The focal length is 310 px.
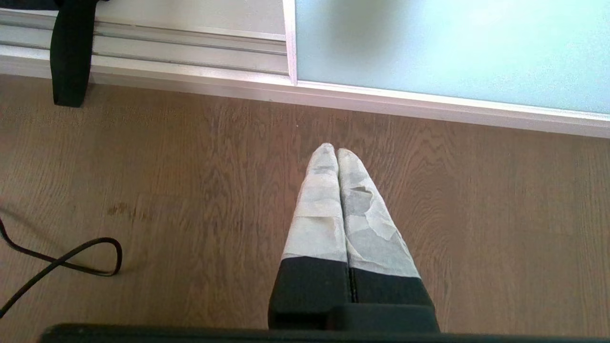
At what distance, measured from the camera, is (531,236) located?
0.66 meters

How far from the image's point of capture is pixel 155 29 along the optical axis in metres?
0.61

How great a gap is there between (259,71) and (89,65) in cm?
33.9

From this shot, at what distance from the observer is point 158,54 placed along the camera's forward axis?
602 mm

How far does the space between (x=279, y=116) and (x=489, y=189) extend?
491 mm

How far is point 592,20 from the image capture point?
354 millimetres

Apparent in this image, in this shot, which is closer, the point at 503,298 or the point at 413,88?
the point at 413,88

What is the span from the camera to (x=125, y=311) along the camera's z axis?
0.59 metres

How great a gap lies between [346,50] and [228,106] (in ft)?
1.00

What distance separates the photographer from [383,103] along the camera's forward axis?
64.2cm

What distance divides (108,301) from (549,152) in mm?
1000

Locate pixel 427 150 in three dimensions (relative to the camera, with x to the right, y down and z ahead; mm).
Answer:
(271, -51, 685)

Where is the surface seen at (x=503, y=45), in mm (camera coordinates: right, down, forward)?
(270, -176, 416)

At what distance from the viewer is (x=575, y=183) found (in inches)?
27.11

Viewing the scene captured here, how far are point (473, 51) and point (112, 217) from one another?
71.5 centimetres

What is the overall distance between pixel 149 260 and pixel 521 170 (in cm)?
82.5

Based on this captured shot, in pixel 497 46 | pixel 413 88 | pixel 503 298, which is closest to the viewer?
pixel 497 46

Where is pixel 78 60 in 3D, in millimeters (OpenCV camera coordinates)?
(-440, -218, 585)

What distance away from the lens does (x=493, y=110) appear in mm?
614

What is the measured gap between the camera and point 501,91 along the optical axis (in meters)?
0.55

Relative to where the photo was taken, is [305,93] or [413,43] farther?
[305,93]

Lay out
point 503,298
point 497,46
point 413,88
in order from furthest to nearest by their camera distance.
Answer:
point 503,298
point 413,88
point 497,46
